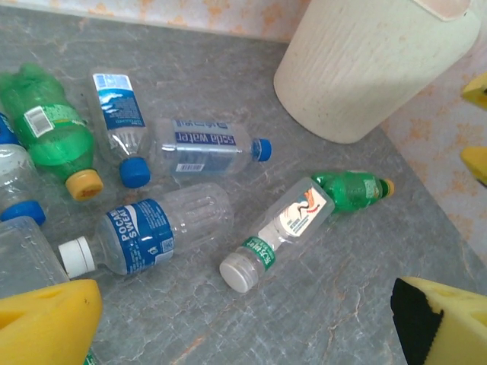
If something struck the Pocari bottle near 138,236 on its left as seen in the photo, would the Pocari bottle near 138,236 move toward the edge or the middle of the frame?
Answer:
The middle
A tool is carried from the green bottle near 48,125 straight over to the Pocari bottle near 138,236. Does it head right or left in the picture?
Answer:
Right
